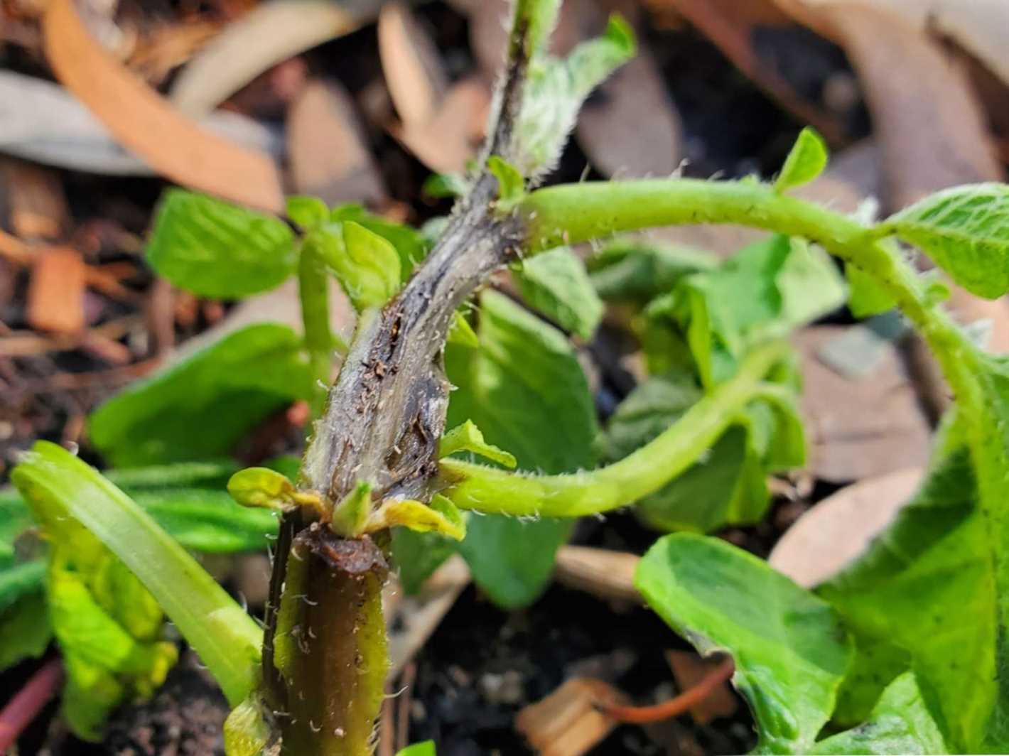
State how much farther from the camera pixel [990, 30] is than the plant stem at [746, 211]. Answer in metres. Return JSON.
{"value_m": 0.095}
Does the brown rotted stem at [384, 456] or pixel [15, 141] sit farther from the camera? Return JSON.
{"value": "pixel [15, 141]"}
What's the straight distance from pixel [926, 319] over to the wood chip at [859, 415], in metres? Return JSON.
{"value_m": 0.060}
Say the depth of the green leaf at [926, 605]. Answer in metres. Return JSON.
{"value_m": 0.220}
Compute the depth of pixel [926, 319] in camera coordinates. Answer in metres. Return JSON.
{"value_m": 0.218}
